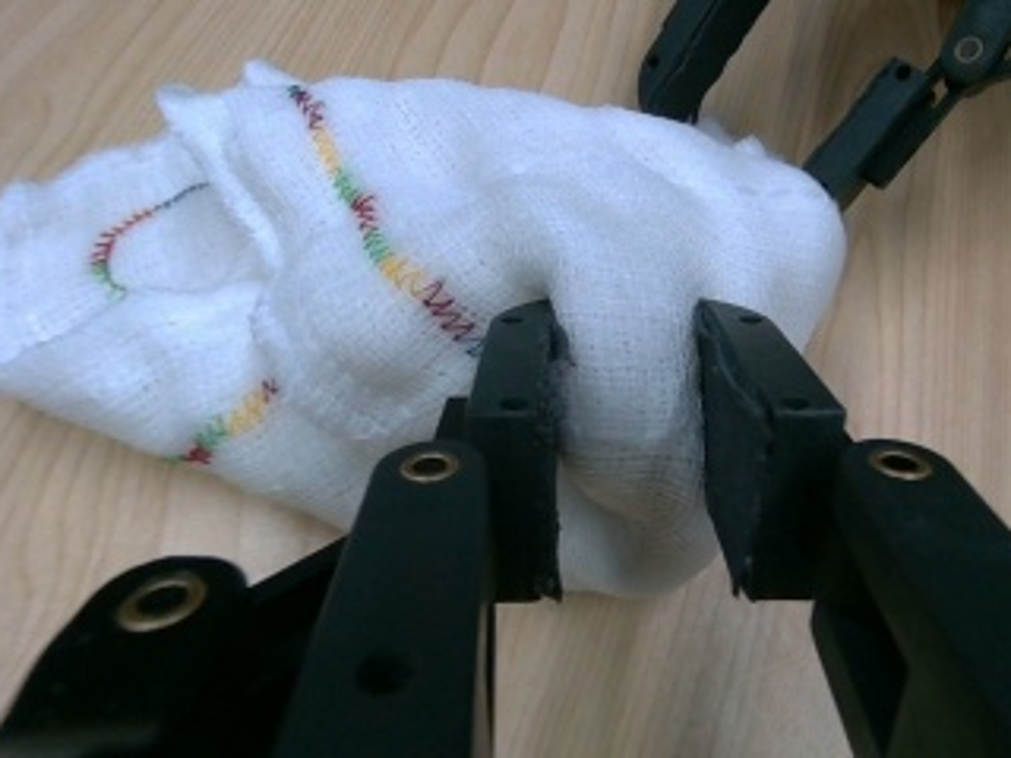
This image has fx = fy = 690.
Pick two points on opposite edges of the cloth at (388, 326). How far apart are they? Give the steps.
True span ≈ 8.9 cm
Opposite edges: (333, 526), (456, 82)
Span in the image = √((456 - 333)² + (526 - 82)²) = 461 px
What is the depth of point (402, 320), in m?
0.109
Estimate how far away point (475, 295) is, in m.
0.109
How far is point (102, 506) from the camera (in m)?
0.141
